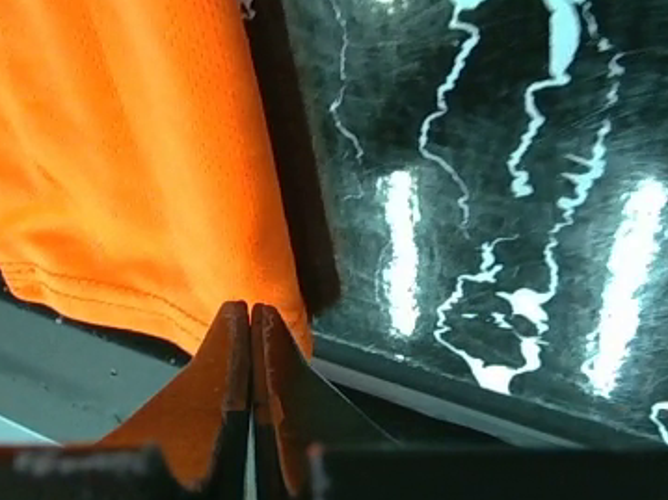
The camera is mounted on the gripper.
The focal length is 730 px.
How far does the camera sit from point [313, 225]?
16.4 cm
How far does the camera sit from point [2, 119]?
17.3 cm
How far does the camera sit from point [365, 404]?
20.9 cm
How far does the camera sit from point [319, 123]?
14.2 cm
